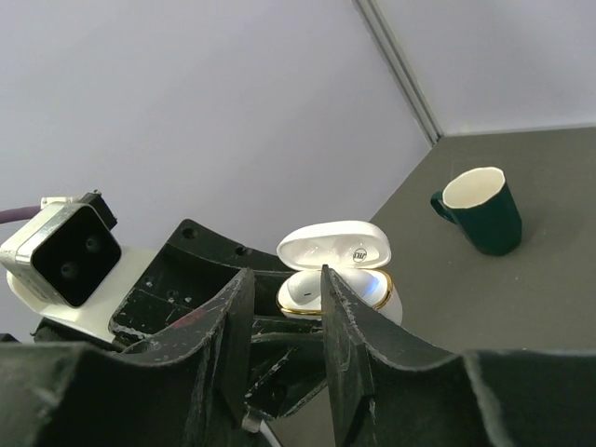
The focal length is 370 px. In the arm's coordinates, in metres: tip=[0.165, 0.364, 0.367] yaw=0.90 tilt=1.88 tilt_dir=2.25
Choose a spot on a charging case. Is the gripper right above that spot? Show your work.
Charging case: pixel (346, 246)
Where the gripper would land: (311, 303)
Error right in the picture ≈ 0.025 m
Error up in the picture ≈ 0.011 m
Picture right, in the arm's axes = (cos(yaw), sin(yaw)) = (cos(0.90), sin(0.90)) = (0.622, 0.783)
Picture up, in the arm's axes = (-sin(yaw), cos(yaw)) = (-0.783, 0.622)
Move = error right · picture right + error up · picture up = 0.025 · (0.622, 0.783) + 0.011 · (-0.783, 0.622) = (0.007, 0.026) m
Goal = tip + move = (0.165, 0.364) + (0.007, 0.026) = (0.172, 0.390) m
Length of the move = √(0.007² + 0.026²) = 0.027 m
Lined up (within 0.02 m)? 0.027 ≥ 0.02, so no
